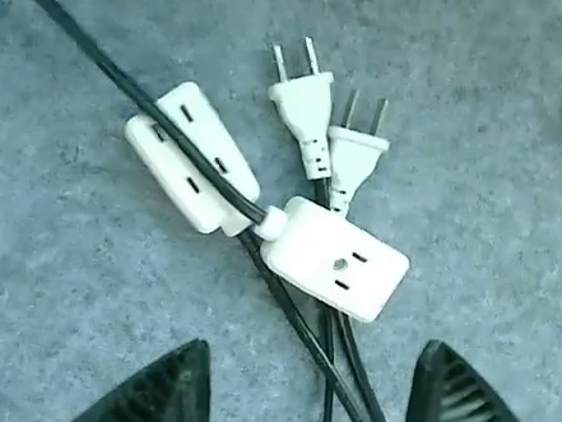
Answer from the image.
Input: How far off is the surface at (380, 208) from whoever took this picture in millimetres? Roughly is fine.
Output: 246 millimeters.
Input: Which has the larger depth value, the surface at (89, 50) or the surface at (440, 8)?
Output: The surface at (440, 8).
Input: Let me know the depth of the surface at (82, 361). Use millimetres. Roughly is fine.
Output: 223 millimeters.
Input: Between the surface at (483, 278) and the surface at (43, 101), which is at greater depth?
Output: The surface at (483, 278).
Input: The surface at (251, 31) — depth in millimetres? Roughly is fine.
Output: 227 millimeters.
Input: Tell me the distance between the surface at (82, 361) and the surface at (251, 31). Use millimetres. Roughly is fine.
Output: 146 millimeters.
